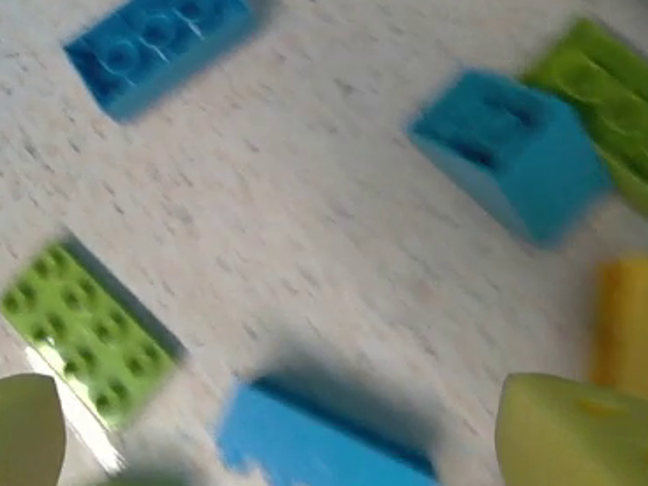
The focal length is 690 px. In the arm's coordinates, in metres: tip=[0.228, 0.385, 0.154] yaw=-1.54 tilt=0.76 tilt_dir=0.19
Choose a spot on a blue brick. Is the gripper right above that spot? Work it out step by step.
Blue brick: pixel (328, 458)
Spot straight below the gripper: (341, 376)
Error right in the picture ≈ -0.003 m
Error up in the picture ≈ -0.021 m
Picture right, in the arm's axes = (cos(yaw), sin(yaw)) = (cos(-1.54), sin(-1.54)) = (0.031, -1.000)
Picture up, in the arm's axes = (-sin(yaw), cos(yaw)) = (1.000, 0.031)
Move = error right × picture right + error up × picture up = -0.003 × (0.031, -1.000) + (-0.021) × (1.000, 0.031) = (-0.021, 0.002) m
New position = tip + move = (0.228, 0.385) + (-0.021, 0.002) = (0.207, 0.387) m
Distance to move = √((-0.021)² + 0.002²) = 0.021 m
Lined up (within 0.02 m)? 0.021 ≥ 0.02, so no
